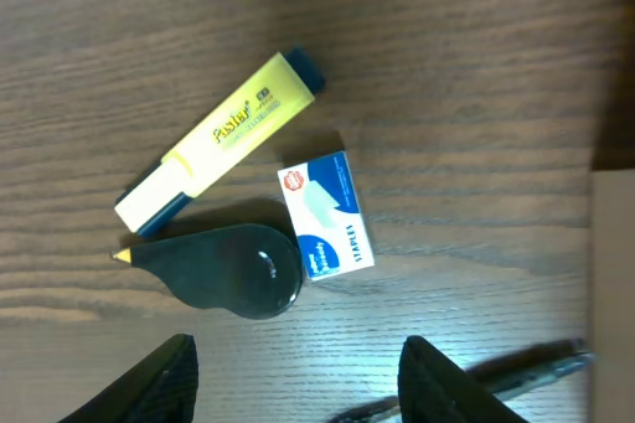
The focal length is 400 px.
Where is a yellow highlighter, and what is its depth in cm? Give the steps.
Location: (275, 93)
Edges: (123, 220), (312, 62)
Span in the image = sqrt((312 - 123)**2 + (220 - 62)**2) = 246 px
True span ~ 11.4 cm
Distance from the camera = focal length * true span / span in the image = 400 * 11.4 / 246 = 18.5 cm
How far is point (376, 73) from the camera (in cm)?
18.1
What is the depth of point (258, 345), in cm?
20.8
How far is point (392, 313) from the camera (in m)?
0.195
